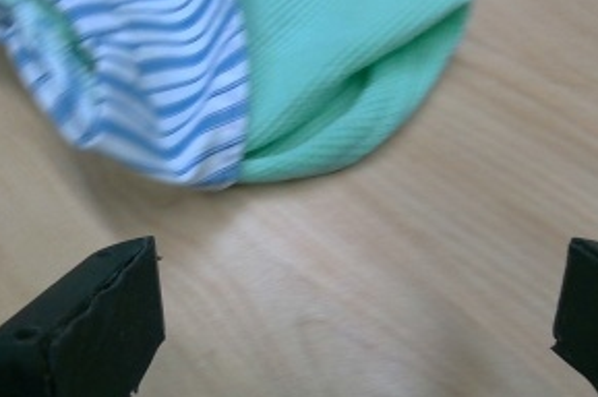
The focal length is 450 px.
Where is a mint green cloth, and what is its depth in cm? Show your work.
Position in the image: (352, 38)
Edges: (251, 80), (435, 80)
Span in pixels = 435 − 251 = 184 px
Physical span ≈ 6.4 cm
Distance = focal length × physical span / span in pixels = 450 × 6.4 / 184 = 15.7 cm
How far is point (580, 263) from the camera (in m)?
0.082
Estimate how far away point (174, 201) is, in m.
0.140
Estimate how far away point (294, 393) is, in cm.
11.7
